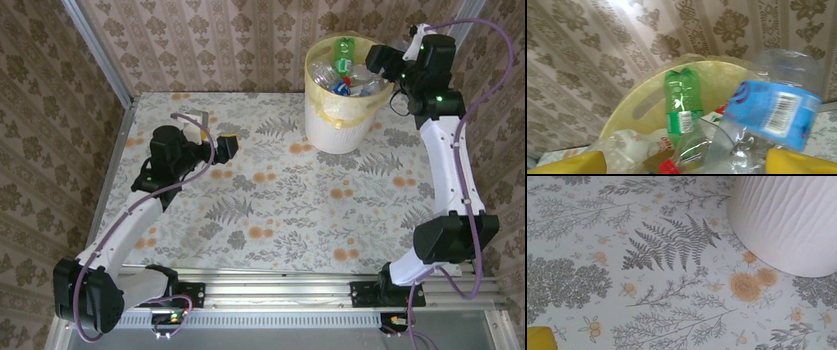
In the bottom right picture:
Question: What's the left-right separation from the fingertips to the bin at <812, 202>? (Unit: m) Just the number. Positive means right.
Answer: 0.115

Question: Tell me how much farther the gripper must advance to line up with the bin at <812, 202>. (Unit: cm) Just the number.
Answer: 29.2

